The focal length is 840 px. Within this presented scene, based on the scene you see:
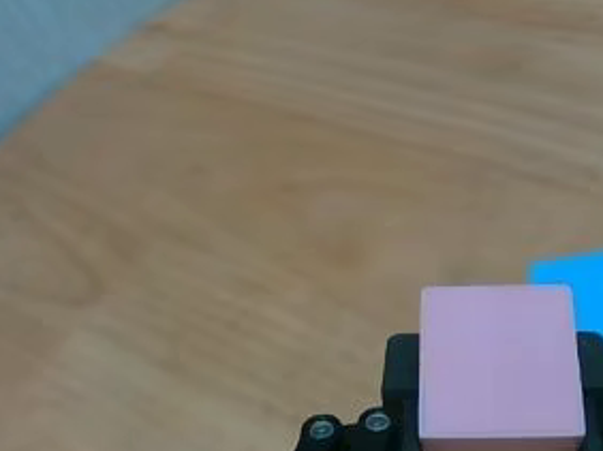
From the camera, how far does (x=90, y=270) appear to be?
0.354 metres

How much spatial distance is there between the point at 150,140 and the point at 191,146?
0.074 ft

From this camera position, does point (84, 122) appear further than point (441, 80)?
Yes

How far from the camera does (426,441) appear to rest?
14.9cm

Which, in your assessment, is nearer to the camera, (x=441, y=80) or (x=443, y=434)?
(x=443, y=434)

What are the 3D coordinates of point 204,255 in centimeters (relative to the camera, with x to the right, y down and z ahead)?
(-3.6, 1.1, 34.0)

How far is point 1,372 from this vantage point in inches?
13.32

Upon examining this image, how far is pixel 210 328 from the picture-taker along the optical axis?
1.047ft

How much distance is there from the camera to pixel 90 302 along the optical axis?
13.55 inches

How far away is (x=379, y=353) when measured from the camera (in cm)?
29.0

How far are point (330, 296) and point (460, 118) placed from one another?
9.3 cm

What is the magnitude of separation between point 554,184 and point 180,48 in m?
0.207

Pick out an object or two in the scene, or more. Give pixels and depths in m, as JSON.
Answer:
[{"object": "pale pink block", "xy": [503, 360], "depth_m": 0.153}]

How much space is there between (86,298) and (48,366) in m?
0.029

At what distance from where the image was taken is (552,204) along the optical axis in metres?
0.301

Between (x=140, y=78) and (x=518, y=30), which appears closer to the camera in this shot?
(x=518, y=30)

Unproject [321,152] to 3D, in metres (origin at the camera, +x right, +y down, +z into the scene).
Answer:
(0.009, -0.031, 0.353)

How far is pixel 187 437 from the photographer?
0.297 metres
